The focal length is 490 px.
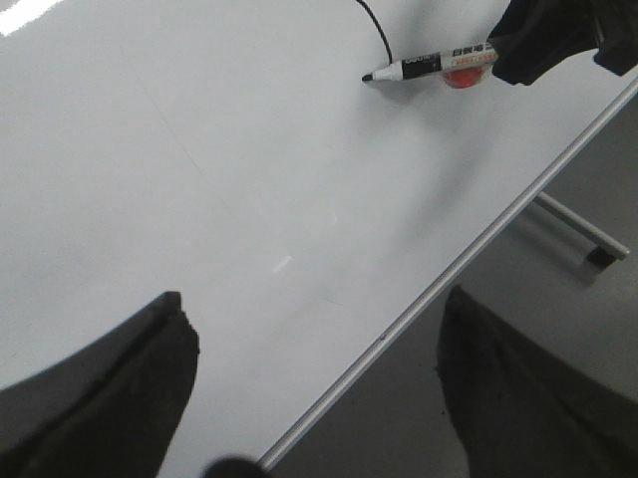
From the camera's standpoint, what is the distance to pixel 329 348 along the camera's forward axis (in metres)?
0.432

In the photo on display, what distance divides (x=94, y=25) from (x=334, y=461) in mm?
999

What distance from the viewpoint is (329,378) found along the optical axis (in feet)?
1.452

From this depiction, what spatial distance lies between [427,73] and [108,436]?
1.126 ft

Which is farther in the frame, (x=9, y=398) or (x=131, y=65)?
(x=131, y=65)

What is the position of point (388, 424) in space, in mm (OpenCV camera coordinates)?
(148, 450, 1064)

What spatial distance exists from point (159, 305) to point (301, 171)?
27.2 centimetres

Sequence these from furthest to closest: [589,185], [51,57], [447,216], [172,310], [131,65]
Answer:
1. [589,185]
2. [447,216]
3. [131,65]
4. [51,57]
5. [172,310]

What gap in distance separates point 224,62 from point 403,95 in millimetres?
154

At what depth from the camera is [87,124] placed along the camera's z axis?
283 mm

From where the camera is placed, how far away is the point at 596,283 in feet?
3.850

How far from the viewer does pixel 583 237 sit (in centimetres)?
122.7

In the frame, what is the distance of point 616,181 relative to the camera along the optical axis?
1290 mm

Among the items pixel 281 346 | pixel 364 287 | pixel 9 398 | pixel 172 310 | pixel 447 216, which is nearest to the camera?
pixel 9 398

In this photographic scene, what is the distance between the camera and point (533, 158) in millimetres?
514

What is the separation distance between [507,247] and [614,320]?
0.279 meters

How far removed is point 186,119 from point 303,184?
101 millimetres

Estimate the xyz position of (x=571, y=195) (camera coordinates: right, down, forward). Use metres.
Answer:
(0.657, -0.055, 1.285)

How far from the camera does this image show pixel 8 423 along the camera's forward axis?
6.4 centimetres

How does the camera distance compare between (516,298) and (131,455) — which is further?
(516,298)

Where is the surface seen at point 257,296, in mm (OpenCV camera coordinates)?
(-48, 61, 377)

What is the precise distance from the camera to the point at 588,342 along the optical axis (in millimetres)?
1112

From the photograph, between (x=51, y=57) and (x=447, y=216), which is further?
(x=447, y=216)
